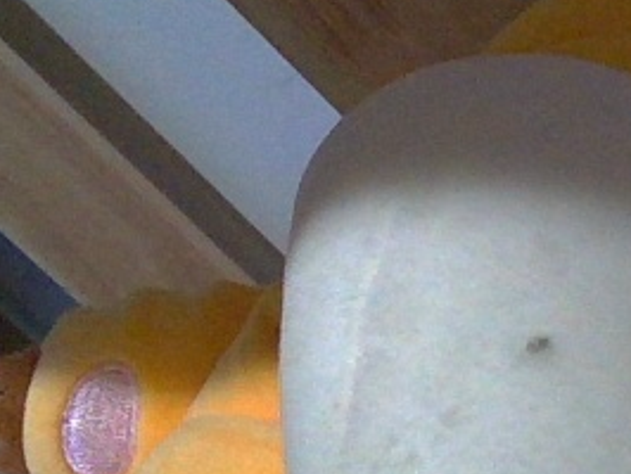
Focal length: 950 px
From the camera, how far is point 228,207? (Unit: cm) Format: JSON
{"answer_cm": 49.8}
Give me the range from the camera to point 62,150. (Unit: cm) Format: JSON
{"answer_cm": 46.9}
Is it the case that point 622,143 is closer to the camera than point 84,58? Format: JSON
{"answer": true}
depth from camera for point 15,67
(Unit: cm) Format: JSON
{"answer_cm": 46.8}
Please tell me the depth of point 470,472 as seen from the camera. (Unit: cm) Format: JSON
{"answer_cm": 7.2}
Distance, point 39,107 to point 15,67? (Unit: cm) Format: JSON
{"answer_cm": 2.1}
